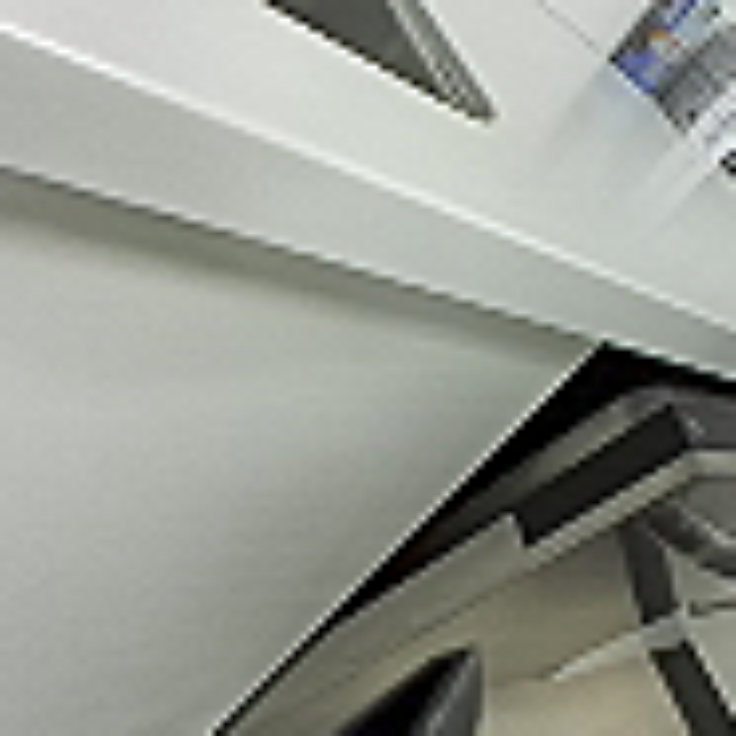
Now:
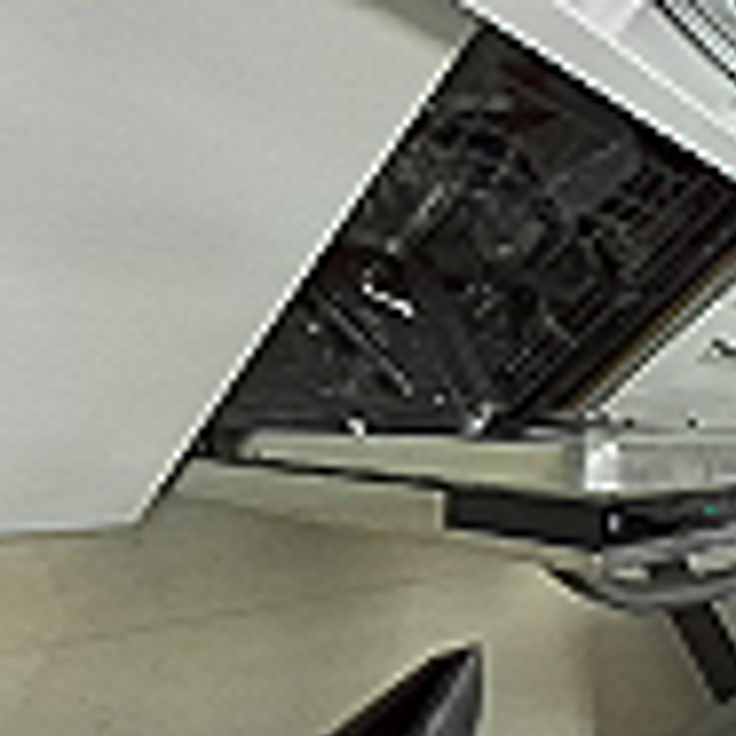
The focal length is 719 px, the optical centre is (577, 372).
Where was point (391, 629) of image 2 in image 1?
hidden
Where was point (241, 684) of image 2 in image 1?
out of view
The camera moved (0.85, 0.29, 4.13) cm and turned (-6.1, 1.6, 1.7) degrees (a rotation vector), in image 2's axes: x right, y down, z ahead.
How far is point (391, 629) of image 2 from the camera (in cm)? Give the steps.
Match in image 1: hidden, so can't triangulate
Depth ≈ 118.0 cm
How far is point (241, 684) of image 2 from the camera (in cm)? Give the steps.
Match in image 1: out of view, so can't triangulate
Depth ≈ 97.2 cm
